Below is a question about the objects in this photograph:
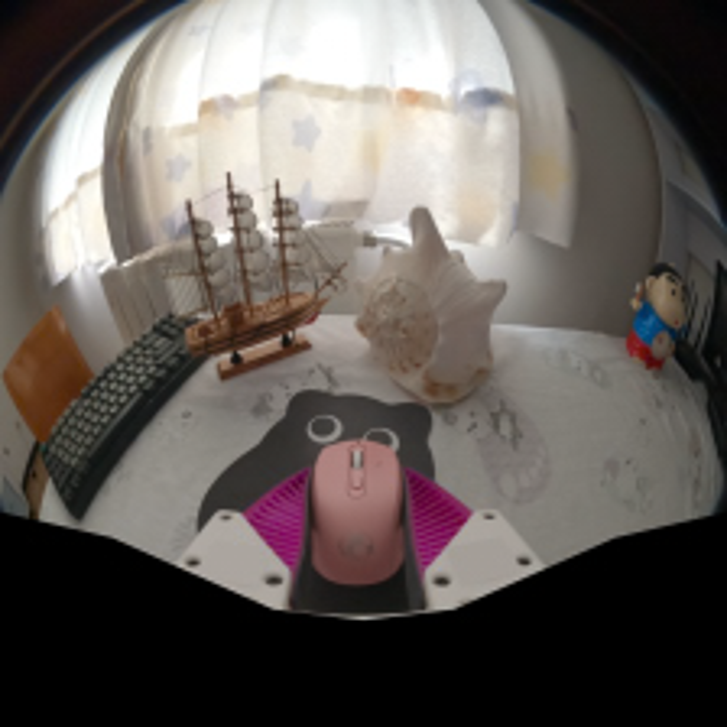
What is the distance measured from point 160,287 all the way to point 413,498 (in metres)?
0.78

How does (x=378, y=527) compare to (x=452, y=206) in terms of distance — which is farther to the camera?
(x=452, y=206)

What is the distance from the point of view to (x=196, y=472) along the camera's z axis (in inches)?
8.90

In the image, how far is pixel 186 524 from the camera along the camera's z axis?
181 millimetres

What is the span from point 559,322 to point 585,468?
59.6 centimetres

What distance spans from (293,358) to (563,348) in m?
0.43

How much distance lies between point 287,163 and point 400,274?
0.37 meters

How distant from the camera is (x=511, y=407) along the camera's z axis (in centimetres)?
30.2

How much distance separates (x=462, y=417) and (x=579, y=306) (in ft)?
2.12

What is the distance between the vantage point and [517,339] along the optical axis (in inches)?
16.26

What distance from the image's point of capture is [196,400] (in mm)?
302

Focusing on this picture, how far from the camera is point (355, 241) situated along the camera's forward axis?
0.55 metres

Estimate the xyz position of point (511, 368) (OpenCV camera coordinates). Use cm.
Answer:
(20.4, 0.8, 35.7)

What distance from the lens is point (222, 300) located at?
0.28 m

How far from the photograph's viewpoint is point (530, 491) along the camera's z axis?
0.21 meters

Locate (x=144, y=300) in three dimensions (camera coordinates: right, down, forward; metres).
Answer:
(-0.635, -0.180, 0.621)

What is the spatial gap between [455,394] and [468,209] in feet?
1.17

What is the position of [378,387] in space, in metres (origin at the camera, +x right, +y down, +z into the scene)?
(0.016, 0.029, 0.327)

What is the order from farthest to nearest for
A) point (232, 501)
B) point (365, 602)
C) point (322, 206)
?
point (322, 206)
point (232, 501)
point (365, 602)

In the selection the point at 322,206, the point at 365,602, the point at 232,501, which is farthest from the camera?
the point at 322,206

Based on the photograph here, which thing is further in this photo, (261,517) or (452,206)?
(452,206)

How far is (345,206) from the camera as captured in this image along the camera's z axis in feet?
1.82

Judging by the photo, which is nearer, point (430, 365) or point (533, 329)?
point (430, 365)
